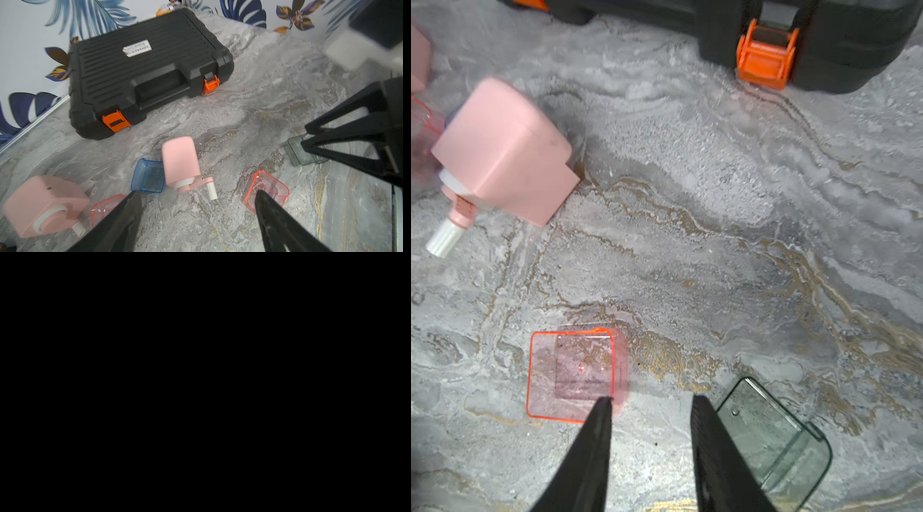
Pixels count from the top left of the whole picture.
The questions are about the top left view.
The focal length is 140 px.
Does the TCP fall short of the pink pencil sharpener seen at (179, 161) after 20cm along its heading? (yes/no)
no
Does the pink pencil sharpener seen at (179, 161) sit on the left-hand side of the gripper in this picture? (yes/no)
yes
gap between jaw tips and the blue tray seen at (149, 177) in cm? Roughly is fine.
22
